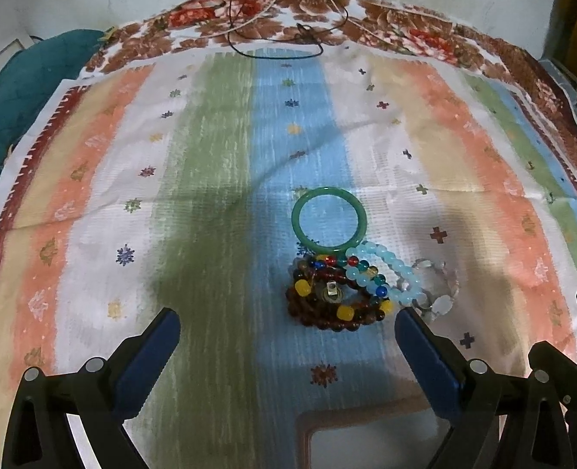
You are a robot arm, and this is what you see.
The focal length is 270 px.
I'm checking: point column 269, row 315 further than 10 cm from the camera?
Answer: Yep.
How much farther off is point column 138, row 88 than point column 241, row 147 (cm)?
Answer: Roughly 7.9 cm.
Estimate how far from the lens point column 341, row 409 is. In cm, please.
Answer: Roughly 17.7 cm.
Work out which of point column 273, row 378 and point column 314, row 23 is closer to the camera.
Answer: Point column 273, row 378.
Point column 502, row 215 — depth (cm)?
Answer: Roughly 27.0 cm.
